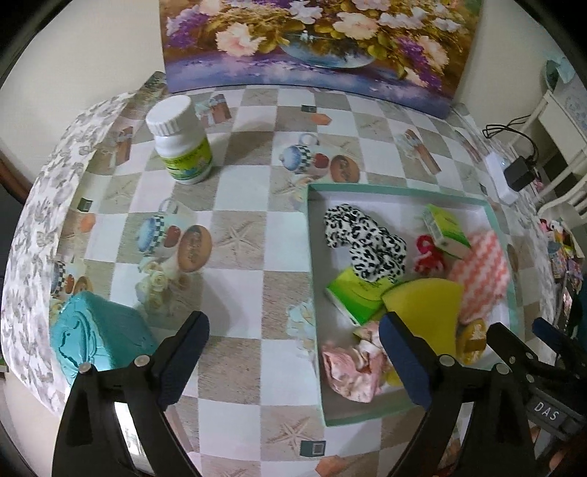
Seen from the camera, the spot at pixel 410,169 lies further off than the spot at pixel 132,192 by about 37 millimeters.
From where the picture was taken, the spot at pixel 407,225 is about 243 millimeters away.
The 3D distance between the spot at pixel 408,218 and the spot at pixel 285,203 comes to 149 millimeters.
The distance of the spot at pixel 407,225 from the spot at pixel 108,175 is about 426 millimeters.
Going straight from the spot at pixel 132,192 to the spot at pixel 455,135 covers 587 millimeters.
The spot at pixel 108,175 lies at roughly 243 millimeters from the camera.
